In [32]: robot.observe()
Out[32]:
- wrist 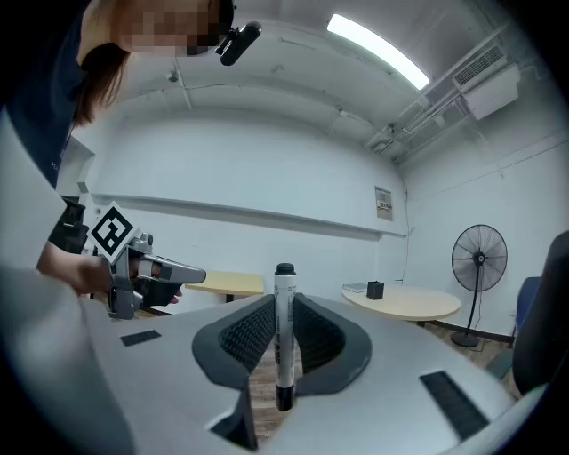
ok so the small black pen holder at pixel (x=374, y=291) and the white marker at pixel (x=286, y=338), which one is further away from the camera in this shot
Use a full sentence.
Of the small black pen holder at pixel (x=374, y=291) and the white marker at pixel (x=286, y=338), the one farther from the camera is the small black pen holder.

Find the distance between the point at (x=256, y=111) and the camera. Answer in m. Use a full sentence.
The point at (x=256, y=111) is at a depth of 1.68 m.

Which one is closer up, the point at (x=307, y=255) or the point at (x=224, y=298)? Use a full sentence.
Checking the point at (x=307, y=255) against the point at (x=224, y=298), the one with less depth is the point at (x=224, y=298).

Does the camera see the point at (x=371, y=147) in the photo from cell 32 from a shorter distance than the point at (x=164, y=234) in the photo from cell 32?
Nope.

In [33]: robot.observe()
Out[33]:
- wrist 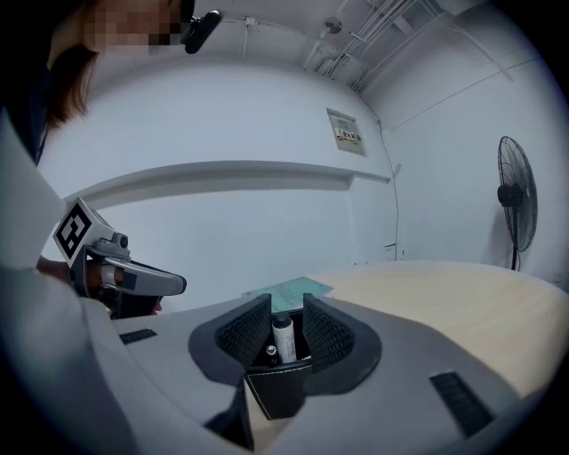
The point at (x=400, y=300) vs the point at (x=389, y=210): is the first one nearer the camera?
Yep.

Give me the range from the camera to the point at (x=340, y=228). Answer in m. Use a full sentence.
The point at (x=340, y=228) sits 1.19 m from the camera.

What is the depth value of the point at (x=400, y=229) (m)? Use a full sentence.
Seen from the camera, the point at (x=400, y=229) lies at a depth of 1.32 m.

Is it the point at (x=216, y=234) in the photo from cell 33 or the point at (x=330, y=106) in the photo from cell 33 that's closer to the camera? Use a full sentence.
Between the point at (x=216, y=234) in the photo from cell 33 and the point at (x=330, y=106) in the photo from cell 33, the one closer to the camera is the point at (x=216, y=234) in the photo from cell 33.

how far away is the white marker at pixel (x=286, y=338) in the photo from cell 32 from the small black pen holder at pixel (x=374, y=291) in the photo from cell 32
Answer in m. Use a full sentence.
The 3D distance between the small black pen holder at pixel (x=374, y=291) in the photo from cell 32 and the white marker at pixel (x=286, y=338) in the photo from cell 32 comes to 1.00 m.

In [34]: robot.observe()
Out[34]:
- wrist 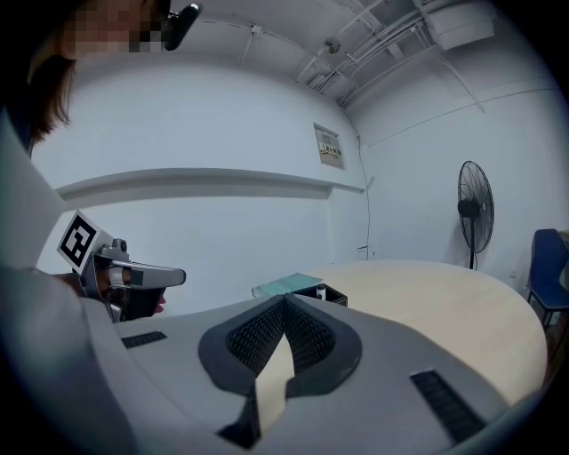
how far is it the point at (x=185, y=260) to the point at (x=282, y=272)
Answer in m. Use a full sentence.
The point at (x=185, y=260) and the point at (x=282, y=272) sit about 0.80 m from each other.

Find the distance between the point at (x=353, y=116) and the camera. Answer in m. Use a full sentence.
In this image, the depth of the point at (x=353, y=116) is roughly 1.64 m.

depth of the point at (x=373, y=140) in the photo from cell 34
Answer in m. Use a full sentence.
Relative to the camera, the point at (x=373, y=140) in the photo from cell 34 sits at a depth of 1.46 m.

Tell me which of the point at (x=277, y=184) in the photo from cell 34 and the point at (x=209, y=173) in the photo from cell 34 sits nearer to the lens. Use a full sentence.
Between the point at (x=277, y=184) in the photo from cell 34 and the point at (x=209, y=173) in the photo from cell 34, the lens is nearest to the point at (x=209, y=173) in the photo from cell 34.

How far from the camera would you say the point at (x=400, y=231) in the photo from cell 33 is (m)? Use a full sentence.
The point at (x=400, y=231) in the photo from cell 33 is at a depth of 1.32 m.

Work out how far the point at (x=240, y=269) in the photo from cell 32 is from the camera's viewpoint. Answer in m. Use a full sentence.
Measured from the camera, the point at (x=240, y=269) in the photo from cell 32 is 1.47 m away.

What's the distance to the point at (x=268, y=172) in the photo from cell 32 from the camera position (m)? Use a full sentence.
The z-distance from the camera to the point at (x=268, y=172) in the photo from cell 32 is 1.56 m.

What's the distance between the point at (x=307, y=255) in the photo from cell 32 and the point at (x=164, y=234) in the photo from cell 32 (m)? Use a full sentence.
The point at (x=307, y=255) in the photo from cell 32 and the point at (x=164, y=234) in the photo from cell 32 sit about 1.81 m from each other.

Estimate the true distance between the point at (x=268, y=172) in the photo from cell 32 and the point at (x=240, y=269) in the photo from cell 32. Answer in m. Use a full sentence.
Measured in 3D, the distance from the point at (x=268, y=172) in the photo from cell 32 to the point at (x=240, y=269) in the photo from cell 32 is 1.21 m.

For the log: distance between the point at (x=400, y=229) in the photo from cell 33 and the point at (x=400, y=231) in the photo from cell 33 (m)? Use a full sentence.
The point at (x=400, y=229) in the photo from cell 33 and the point at (x=400, y=231) in the photo from cell 33 are 0.02 m apart.

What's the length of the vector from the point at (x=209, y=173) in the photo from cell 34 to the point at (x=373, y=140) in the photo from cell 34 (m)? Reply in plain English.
Straight-line distance, the point at (x=209, y=173) in the photo from cell 34 to the point at (x=373, y=140) in the photo from cell 34: 2.04 m.

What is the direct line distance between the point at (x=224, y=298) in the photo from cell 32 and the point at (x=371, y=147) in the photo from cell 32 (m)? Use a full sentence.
The distance separating the point at (x=224, y=298) in the photo from cell 32 and the point at (x=371, y=147) in the photo from cell 32 is roughly 3.31 m.

